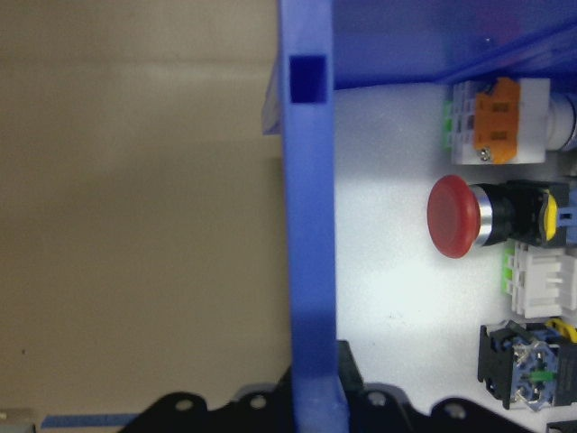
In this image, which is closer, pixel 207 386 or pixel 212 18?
pixel 212 18

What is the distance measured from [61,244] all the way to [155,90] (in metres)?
0.120

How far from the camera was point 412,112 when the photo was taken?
0.716 feet

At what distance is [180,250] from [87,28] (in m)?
0.153

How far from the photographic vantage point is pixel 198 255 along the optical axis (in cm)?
28.7

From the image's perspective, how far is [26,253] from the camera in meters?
0.279

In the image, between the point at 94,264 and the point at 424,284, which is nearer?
the point at 424,284

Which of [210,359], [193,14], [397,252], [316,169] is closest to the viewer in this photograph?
[316,169]

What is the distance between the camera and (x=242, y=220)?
0.934 ft

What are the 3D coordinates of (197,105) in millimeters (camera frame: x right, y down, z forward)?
(-61, -72, 272)

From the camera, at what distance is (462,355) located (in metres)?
0.241

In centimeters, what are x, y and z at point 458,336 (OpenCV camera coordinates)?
(9.5, 6.9, 23.9)

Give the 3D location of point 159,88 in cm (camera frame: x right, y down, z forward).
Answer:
(-8.6, -8.2, 26.9)

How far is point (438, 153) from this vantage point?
221 mm

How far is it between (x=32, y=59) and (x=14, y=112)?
0.035 metres

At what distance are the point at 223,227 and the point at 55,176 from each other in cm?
11.4

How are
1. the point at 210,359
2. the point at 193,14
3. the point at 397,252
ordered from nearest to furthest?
the point at 397,252, the point at 193,14, the point at 210,359

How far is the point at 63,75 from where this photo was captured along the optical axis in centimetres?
26.5

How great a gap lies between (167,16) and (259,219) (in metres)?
0.142

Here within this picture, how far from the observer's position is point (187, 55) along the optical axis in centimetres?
26.7

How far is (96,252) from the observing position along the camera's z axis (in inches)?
11.10

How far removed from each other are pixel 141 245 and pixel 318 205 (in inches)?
8.82

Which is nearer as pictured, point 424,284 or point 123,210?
point 424,284
